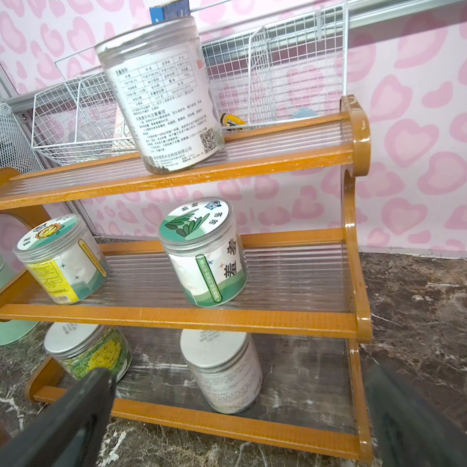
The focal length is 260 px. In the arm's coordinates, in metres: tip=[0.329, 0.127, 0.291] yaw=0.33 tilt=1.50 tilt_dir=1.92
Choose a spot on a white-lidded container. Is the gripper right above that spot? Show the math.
White-lidded container: pixel (150, 59)
Where the gripper would land: below the image
Offset right in the image ≈ -0.043 m
Offset up in the image ≈ 0.171 m
Image right, in the arm's axes = (cos(yaw), sin(yaw)) = (cos(0.33), sin(0.33)) = (0.946, 0.324)
Image up, in the arm's axes = (-sin(yaw), cos(yaw)) = (-0.324, 0.946)
Move = offset right * image right + offset up * image up = -0.043 * (0.946, 0.324) + 0.171 * (-0.324, 0.946) = (-0.096, 0.148) m
Target = tip + move = (0.329, 0.127) + (-0.096, 0.148) = (0.233, 0.275) m
Length of the move = sqrt((-0.096)^2 + 0.148^2) = 0.176 m
Lined up (within 0.02 m)? 0.176 >= 0.02, so no
